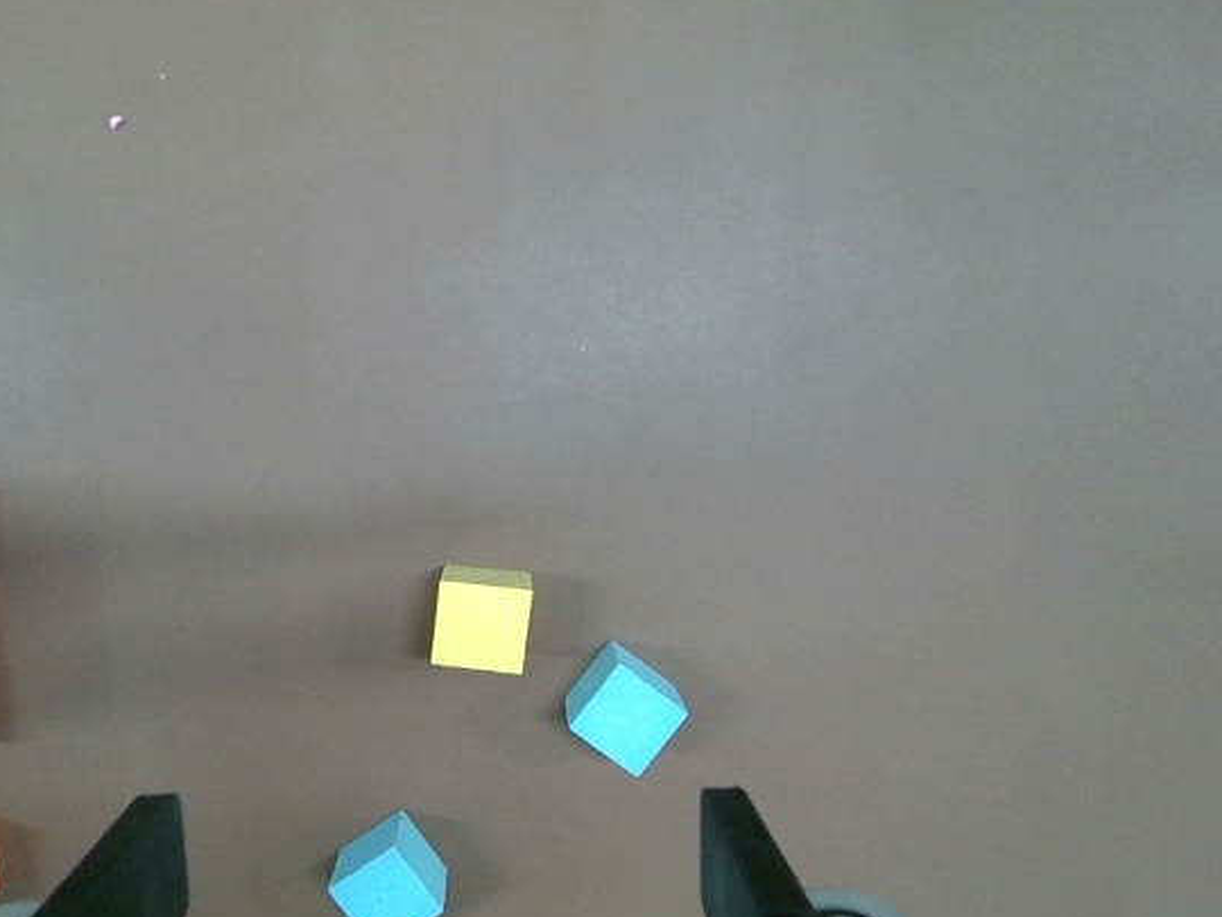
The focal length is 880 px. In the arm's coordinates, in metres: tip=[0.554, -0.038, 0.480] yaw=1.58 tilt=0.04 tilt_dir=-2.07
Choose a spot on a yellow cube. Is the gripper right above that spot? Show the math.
Yellow cube: at (480, 635)
Going straight down, the gripper lands at: (504, 498)
Offset right in the picture ≈ -0.016 m
Offset up in the picture ≈ -0.086 m
Picture right, in the arm's axes = (cos(yaw), sin(yaw)) = (cos(1.58), sin(1.58)) = (-0.009, 1.000)
Picture up, in the arm's axes = (-sin(yaw), cos(yaw)) = (-1.000, -0.009)
Move = offset right × picture right + offset up × picture up = -0.016 × (-0.009, 1.000) + (-0.086) × (-1.000, -0.009) = (0.086, -0.015) m
Target = tip + move = (0.554, -0.038) + (0.086, -0.015) = (0.640, -0.053) m
Length of the move = √(0.086² + (-0.015)²) = 0.087 m
Lined up (within 0.02 m)? 0.087 ≥ 0.02, so no
